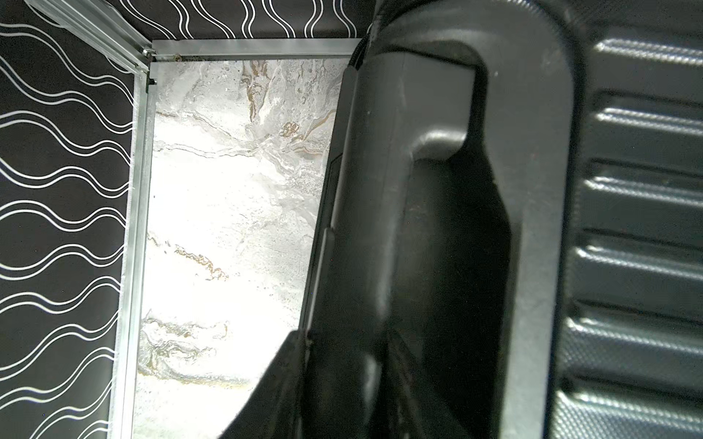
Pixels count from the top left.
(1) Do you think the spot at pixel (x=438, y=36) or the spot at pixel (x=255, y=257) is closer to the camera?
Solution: The spot at pixel (x=438, y=36).
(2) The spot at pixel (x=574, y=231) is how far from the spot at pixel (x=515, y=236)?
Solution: About 0.02m.
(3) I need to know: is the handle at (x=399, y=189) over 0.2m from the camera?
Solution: No.
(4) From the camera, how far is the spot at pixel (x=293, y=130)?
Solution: About 0.29m.
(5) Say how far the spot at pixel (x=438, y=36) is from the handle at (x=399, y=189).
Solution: About 0.05m.
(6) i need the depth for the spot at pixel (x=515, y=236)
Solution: About 0.08m.
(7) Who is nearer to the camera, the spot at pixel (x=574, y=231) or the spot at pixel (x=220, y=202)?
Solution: The spot at pixel (x=574, y=231).
